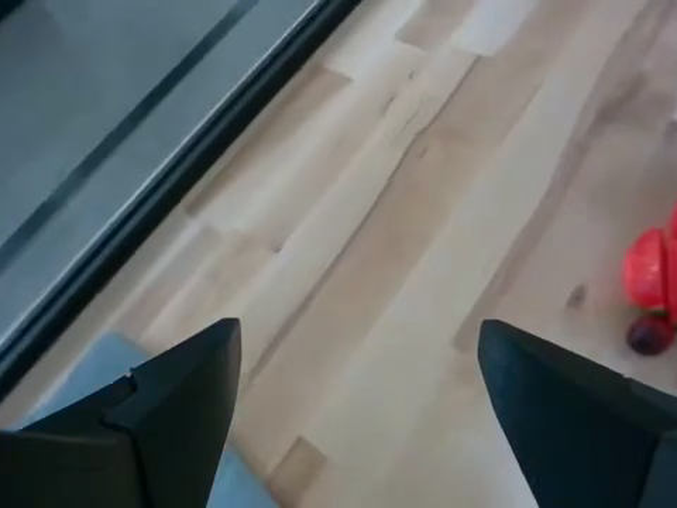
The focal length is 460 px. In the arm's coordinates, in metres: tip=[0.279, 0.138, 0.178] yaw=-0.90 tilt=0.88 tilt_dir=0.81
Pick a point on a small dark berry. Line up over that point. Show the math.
Small dark berry: at (649, 336)
Where the gripper would land: (388, 443)
Gap right in the picture ~ 0.144 m
Gap up in the picture ~ 0.046 m
Picture right, in the arm's axes = (cos(yaw), sin(yaw)) = (cos(-0.90), sin(-0.90)) = (0.622, -0.783)
Picture up, in the arm's axes = (-sin(yaw), cos(yaw)) = (0.783, 0.622)
Move = gap right * picture right + gap up * picture up = 0.144 * (0.622, -0.783) + 0.046 * (0.783, 0.622) = (0.126, -0.084) m
New position = tip + move = (0.279, 0.138) + (0.126, -0.084) = (0.405, 0.054) m
Length of the move = sqrt(0.126**2 + (-0.084)**2) = 0.151 m
Already lined up (within 0.02 m)? 0.151 >= 0.02, so no
